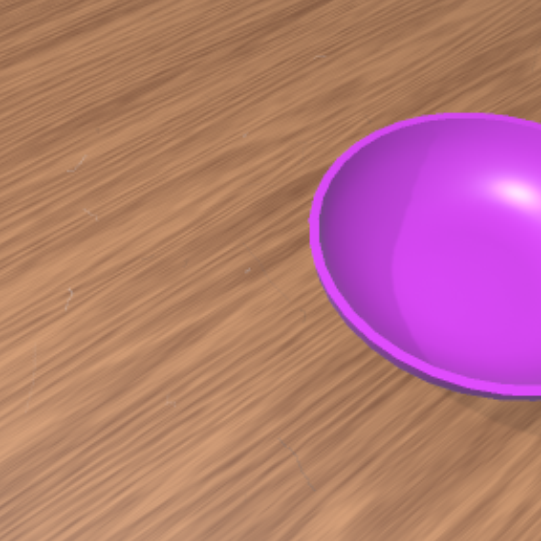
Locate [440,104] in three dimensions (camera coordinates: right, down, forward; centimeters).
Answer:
(7.2, -7.0, 26.6)

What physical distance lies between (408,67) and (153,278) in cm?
15.6

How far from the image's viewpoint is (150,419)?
0.587 ft

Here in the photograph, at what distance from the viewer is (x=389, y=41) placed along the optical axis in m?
0.293

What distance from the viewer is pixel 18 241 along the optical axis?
22.2 cm

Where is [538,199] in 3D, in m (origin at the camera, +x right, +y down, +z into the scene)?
(0.094, -0.024, 0.218)

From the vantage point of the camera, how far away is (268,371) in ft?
0.619

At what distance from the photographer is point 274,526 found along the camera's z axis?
0.525 ft

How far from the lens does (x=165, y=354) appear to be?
193 millimetres

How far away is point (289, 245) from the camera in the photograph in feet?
0.721

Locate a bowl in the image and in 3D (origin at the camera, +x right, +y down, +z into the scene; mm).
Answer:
(497,257), at (78, -4, 211)

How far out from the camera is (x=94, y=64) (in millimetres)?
287
